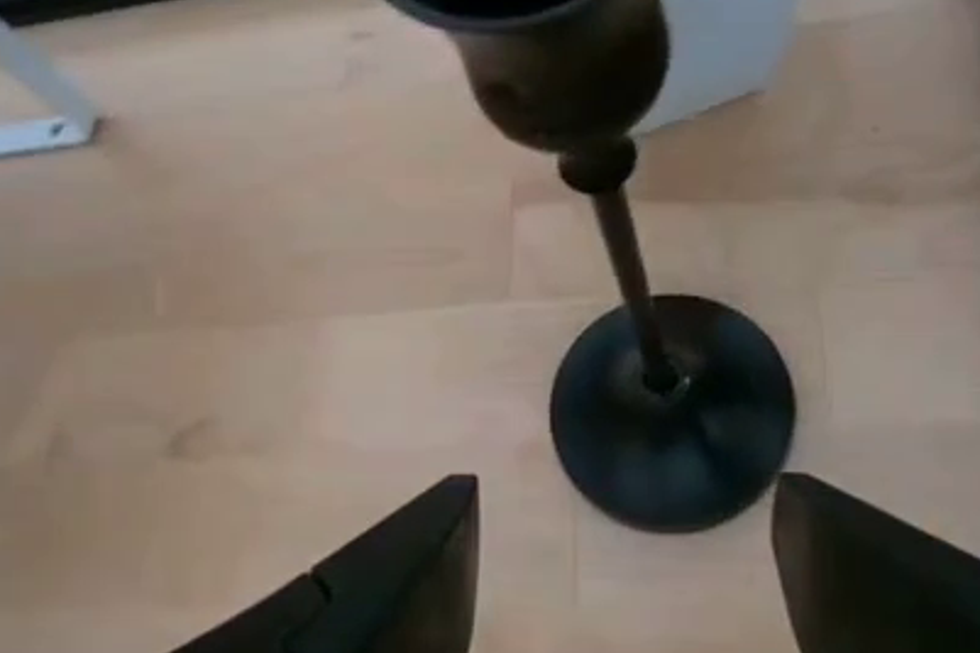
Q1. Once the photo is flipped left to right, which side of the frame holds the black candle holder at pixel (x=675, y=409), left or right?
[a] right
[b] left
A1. b

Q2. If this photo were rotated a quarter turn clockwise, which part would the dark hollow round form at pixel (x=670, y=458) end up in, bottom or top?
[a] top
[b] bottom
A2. b

